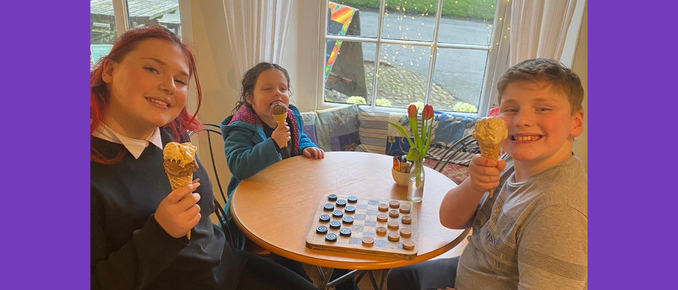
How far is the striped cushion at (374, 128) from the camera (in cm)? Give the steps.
Edges: (372, 109), (372, 152)
True size ≈ 36.8 cm
Apparent size = 152 - 109 = 43 px
Focal length ≈ 380 px
Depth = focal length × true size / apparent size = 380 × 36.8 / 43 = 325.2 cm
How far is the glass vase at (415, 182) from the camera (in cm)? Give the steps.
Edges: (419, 161), (413, 202)
True size ≈ 18.0 cm
Apparent size = √((419 - 413)² + (202 - 161)²) = 41 px
Depth = focal length × true size / apparent size = 380 × 18.0 / 41 = 166.8 cm
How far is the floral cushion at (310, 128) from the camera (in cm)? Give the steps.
Edges: (312, 111), (316, 145)
True size ≈ 26.9 cm
Apparent size = √((316 - 312)² + (145 - 111)²) = 34 px
Depth = focal length × true size / apparent size = 380 × 26.9 / 34 = 300.6 cm
